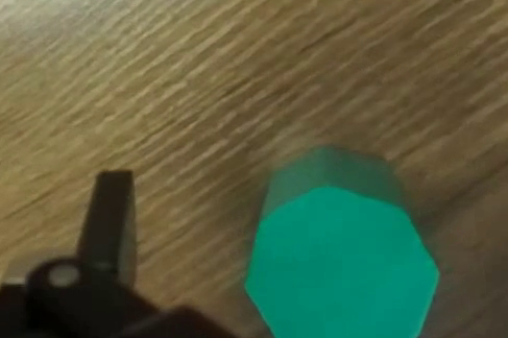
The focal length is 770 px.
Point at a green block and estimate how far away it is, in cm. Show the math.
Location: (345, 275)
Edge pixels: (256, 236), (439, 279)
Apparent span = sqrt((439 - 256)^2 + (279 - 236)^2) = 188 px
Physical span: about 3.9 cm
Distance from the camera = focal length * physical span / apparent span = 770 * 3.9 / 188 = 16.0 cm
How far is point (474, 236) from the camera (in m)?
0.199
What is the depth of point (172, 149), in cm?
20.6
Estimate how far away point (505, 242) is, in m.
0.198
